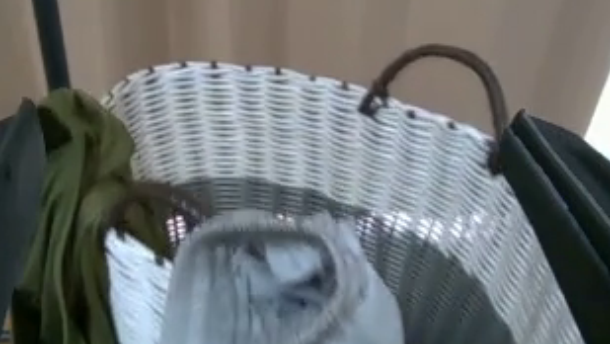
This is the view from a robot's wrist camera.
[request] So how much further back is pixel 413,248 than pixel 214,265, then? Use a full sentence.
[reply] Along the depth axis, pixel 413,248 lies beyond pixel 214,265 by 312 millimetres.
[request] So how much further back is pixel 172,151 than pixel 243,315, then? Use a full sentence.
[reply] Along the depth axis, pixel 172,151 lies beyond pixel 243,315 by 349 millimetres.
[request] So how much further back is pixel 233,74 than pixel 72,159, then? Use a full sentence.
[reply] Along the depth axis, pixel 233,74 lies beyond pixel 72,159 by 214 millimetres.
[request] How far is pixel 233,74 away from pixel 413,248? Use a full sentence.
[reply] The vector from pixel 233,74 to pixel 413,248 has a length of 250 millimetres.
